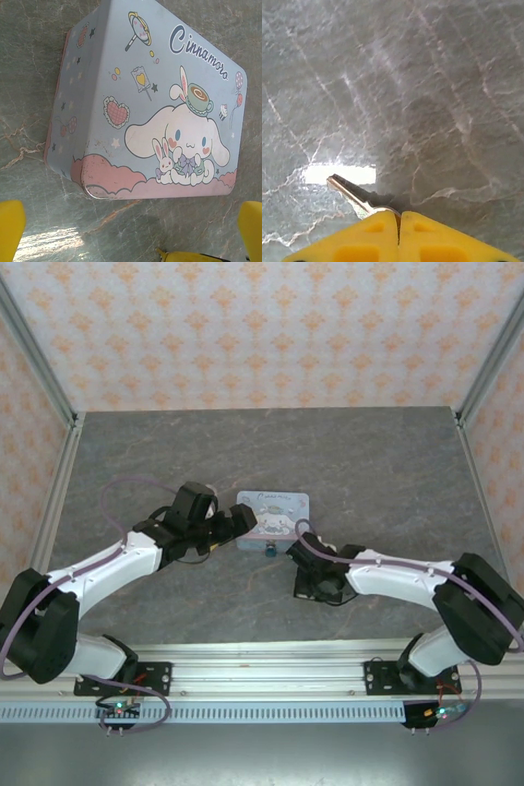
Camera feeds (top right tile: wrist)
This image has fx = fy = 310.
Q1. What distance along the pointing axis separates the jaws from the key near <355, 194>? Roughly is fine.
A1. 1 cm

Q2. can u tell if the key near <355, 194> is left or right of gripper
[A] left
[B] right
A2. [A]

